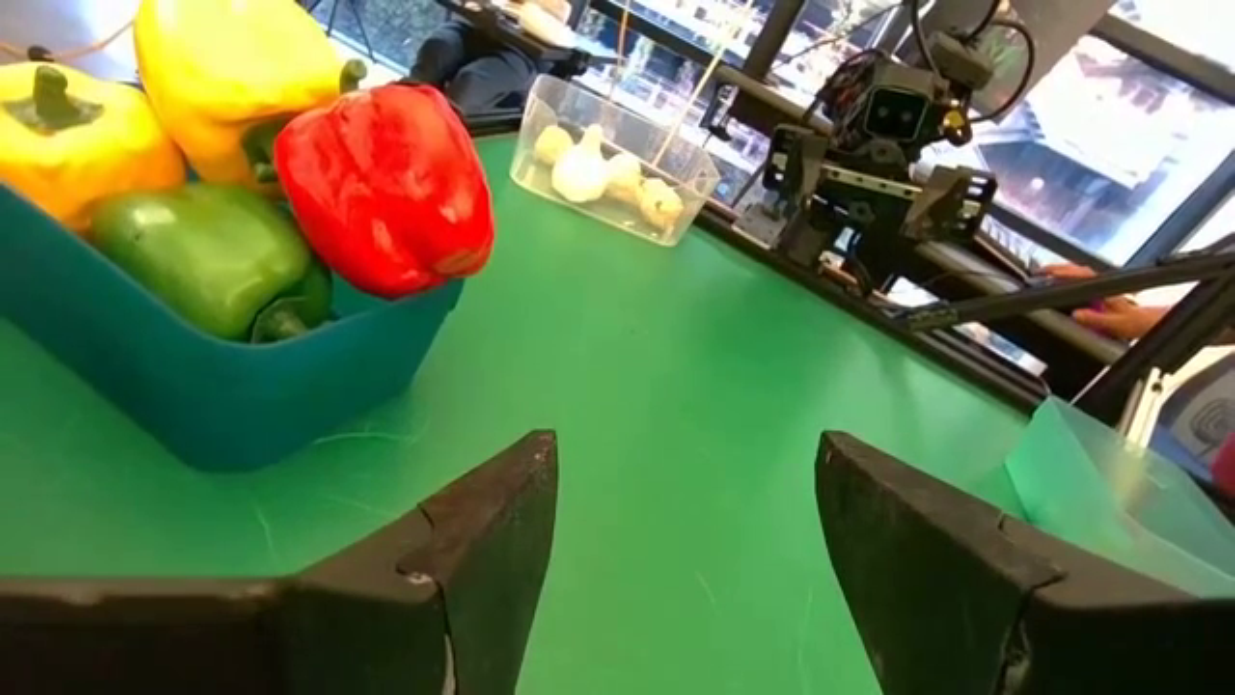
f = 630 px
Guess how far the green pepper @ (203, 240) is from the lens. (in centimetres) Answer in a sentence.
Measured from the camera, the green pepper @ (203, 240) is 22.6 cm away.
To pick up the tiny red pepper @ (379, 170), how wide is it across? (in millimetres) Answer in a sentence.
The tiny red pepper @ (379, 170) has a width of 70 mm.
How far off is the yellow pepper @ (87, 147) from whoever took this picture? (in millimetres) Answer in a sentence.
The yellow pepper @ (87, 147) is at a depth of 224 mm.
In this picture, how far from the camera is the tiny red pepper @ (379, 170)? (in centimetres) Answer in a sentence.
The z-distance from the camera to the tiny red pepper @ (379, 170) is 22.6 cm.
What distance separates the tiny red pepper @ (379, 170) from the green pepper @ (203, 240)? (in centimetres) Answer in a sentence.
The actual distance between the tiny red pepper @ (379, 170) and the green pepper @ (203, 240) is close to 7.0 cm.
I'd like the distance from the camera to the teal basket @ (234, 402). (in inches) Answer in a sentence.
The teal basket @ (234, 402) sits 8.4 in from the camera.
